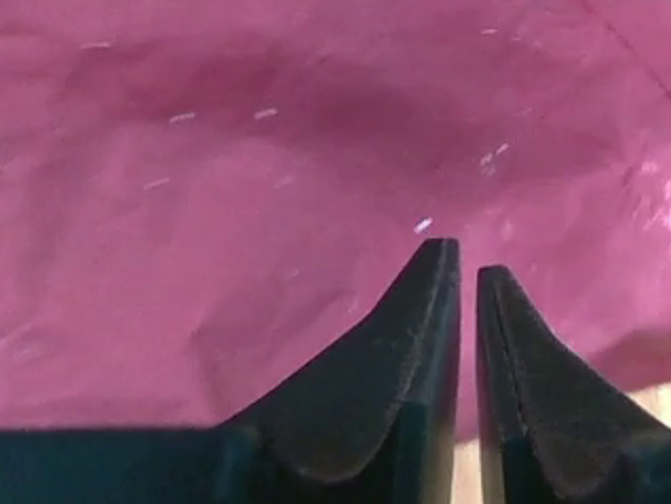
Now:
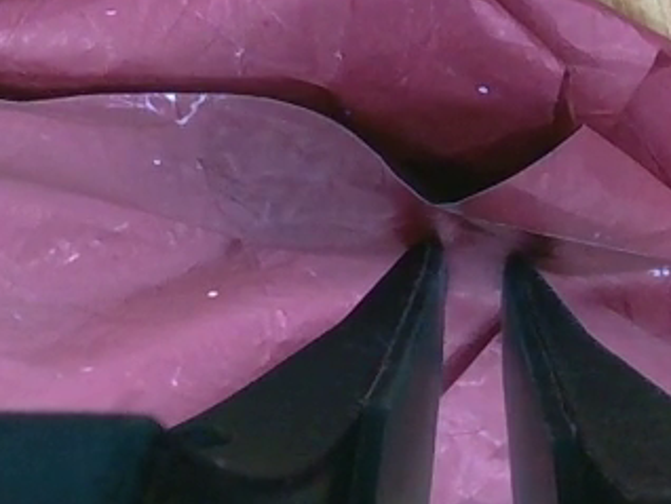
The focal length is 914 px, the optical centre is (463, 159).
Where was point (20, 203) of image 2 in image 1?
[354, 50]
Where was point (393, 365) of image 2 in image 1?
on the gripper
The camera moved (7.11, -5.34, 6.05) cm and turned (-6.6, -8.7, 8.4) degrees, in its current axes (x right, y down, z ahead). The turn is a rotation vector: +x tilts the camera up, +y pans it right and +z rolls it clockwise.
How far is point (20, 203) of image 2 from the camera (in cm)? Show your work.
In image 1: (354, 50)
Lens distortion: small
With the camera's turn undone = (354, 50) rotated by (6.6, 8.7, -8.4) degrees = (469, -50)
Shift in x = 469 - 20 = 449 px
Pixels from centre = 469 - 463 = 6 px
Depth = (focal length · move right - pixels from centre · move ahead) / shift = (914 · 7.11 - 6 · 6.05) / 449 = (6498.54 - 36.3) / 449 = 6462.24 / 449 = 14.4 cm
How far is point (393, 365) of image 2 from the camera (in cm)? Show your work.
In image 1: it moves with the camera, so can't triangulate
Depth by eye ≈ 9.8 cm
